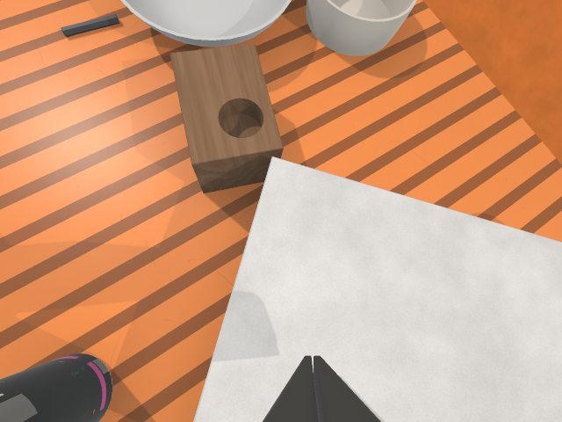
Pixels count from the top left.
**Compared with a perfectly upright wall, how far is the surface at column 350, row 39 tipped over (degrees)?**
5

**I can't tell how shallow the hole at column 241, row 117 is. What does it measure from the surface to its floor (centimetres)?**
2.0

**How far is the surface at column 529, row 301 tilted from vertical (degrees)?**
90

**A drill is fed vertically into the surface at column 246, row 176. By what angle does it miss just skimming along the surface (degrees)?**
0

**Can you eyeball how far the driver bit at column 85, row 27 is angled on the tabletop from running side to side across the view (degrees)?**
26

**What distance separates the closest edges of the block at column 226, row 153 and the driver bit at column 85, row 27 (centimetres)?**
10.7

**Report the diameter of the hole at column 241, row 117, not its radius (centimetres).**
3.2

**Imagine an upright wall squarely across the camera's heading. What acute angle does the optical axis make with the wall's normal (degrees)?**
74

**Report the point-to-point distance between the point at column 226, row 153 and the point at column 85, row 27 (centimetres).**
21.3

